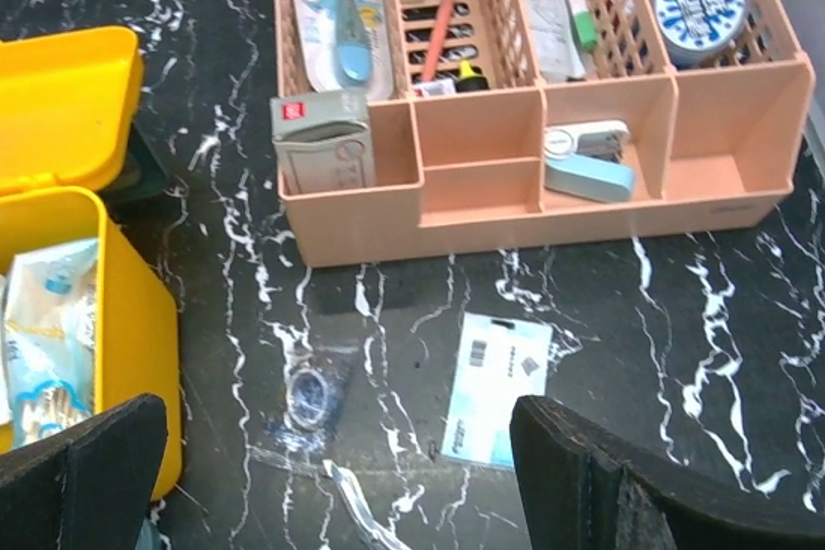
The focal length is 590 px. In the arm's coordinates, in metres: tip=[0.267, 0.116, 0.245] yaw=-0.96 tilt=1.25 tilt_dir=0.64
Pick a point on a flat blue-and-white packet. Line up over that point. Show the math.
Flat blue-and-white packet: pixel (496, 388)
Spot straight below the gripper: (387, 500)
Gap right in the picture ≈ 0.072 m
Gap up in the picture ≈ 0.069 m
Picture right, in the arm's axes = (cos(yaw), sin(yaw)) = (cos(-0.96), sin(-0.96)) = (0.574, -0.819)
Picture up, in the arm's axes = (-sin(yaw), cos(yaw)) = (0.819, 0.574)
Move = gap right × picture right + gap up × picture up = 0.072 × (0.574, -0.819) + 0.069 × (0.819, 0.574) = (0.098, -0.019) m
New position = tip + move = (0.267, 0.116) + (0.098, -0.019) = (0.365, 0.097) m
Length of the move = √(0.098² + (-0.019)²) = 0.100 m
Lined up already (within 0.02 m)? 0.100 ≥ 0.02, so no
